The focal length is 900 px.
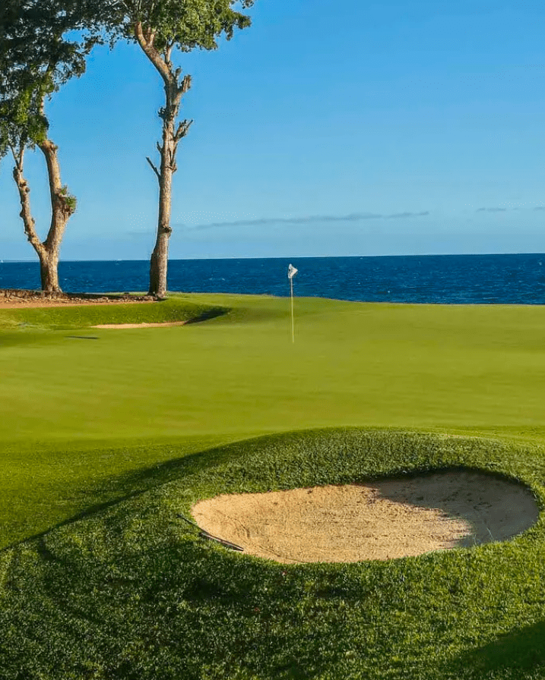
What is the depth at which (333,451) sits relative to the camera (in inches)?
424

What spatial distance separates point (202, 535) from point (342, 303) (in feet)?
96.0

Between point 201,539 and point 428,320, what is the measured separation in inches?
851

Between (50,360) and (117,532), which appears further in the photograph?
(50,360)

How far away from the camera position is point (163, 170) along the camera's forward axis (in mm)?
40967

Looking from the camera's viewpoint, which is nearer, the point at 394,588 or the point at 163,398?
the point at 394,588

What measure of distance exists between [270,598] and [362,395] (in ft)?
27.5

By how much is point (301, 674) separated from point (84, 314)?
95.7 feet

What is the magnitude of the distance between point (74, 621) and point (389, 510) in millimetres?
3638

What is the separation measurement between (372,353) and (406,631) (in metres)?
15.3

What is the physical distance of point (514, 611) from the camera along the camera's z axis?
251 inches

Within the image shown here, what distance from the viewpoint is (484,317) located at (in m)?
30.0

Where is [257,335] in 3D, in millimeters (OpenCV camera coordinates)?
(-447, -129, 26207)

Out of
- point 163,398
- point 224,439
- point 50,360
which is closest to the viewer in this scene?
point 224,439

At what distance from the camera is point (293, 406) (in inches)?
574

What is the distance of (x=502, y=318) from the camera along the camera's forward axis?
2980 cm

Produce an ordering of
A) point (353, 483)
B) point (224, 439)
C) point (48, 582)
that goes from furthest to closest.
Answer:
point (224, 439)
point (353, 483)
point (48, 582)

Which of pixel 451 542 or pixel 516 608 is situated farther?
pixel 451 542

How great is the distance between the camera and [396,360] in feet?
65.7

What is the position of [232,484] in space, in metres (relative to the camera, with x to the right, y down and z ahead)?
(-0.43, 1.56, 9.84)

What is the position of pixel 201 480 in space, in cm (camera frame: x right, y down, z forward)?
(-78, 153, 994)

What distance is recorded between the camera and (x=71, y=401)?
15088 millimetres

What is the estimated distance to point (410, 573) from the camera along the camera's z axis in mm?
7192
